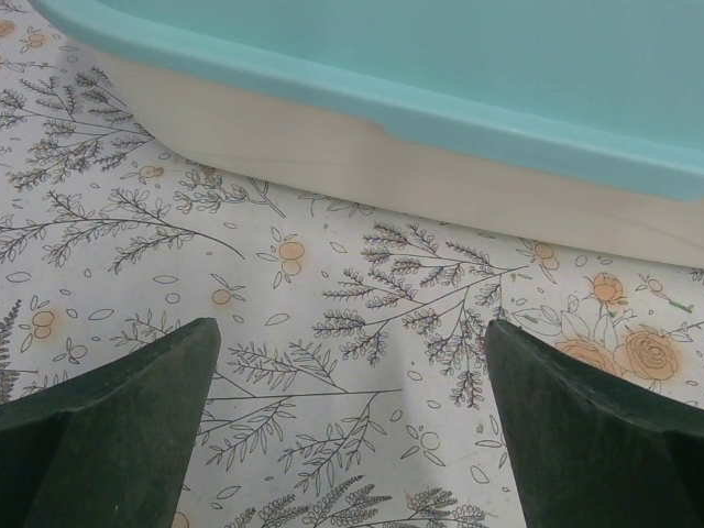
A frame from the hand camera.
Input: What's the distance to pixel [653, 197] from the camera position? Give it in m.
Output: Roughly 0.192 metres
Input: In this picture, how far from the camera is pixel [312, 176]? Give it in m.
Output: Roughly 0.235 metres
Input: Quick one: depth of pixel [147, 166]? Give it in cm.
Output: Roughly 26.5 centimetres
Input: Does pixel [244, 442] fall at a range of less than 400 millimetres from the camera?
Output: Yes
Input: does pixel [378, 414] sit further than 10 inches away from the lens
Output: No
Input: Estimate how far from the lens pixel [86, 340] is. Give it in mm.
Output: Roughly 210 millimetres
